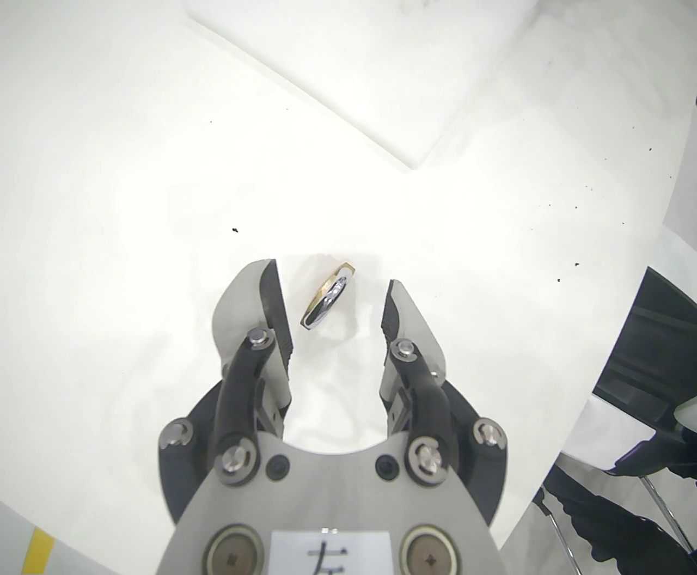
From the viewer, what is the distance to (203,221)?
173 millimetres

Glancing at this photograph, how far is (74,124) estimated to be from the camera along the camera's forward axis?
0.16m

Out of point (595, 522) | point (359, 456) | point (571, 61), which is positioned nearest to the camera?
point (359, 456)

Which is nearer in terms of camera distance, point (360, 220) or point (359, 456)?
point (359, 456)

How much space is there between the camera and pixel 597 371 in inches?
8.09

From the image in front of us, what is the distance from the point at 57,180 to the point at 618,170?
432mm

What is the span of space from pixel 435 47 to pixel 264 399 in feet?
0.83

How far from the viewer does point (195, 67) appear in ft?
0.55

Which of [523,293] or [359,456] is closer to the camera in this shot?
[359,456]

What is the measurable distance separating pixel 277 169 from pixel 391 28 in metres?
0.13

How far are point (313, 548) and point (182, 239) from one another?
182 mm

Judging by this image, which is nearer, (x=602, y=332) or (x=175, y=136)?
(x=175, y=136)

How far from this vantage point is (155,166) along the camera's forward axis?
0.17m

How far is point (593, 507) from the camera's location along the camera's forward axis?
0.64 m

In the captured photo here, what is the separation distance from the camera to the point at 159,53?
6.50 inches

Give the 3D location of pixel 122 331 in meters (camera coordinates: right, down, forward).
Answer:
(-0.148, 0.029, 0.172)

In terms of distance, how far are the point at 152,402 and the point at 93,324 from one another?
67mm

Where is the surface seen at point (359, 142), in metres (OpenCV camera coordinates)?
(0.014, -0.102, 0.180)

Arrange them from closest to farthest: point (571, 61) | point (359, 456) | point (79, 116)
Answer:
point (359, 456) < point (79, 116) < point (571, 61)

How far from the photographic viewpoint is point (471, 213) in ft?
0.62

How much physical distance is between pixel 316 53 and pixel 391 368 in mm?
212

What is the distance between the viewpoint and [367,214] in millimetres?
183

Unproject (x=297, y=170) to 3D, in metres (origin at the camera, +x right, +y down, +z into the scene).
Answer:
(-0.029, -0.081, 0.177)
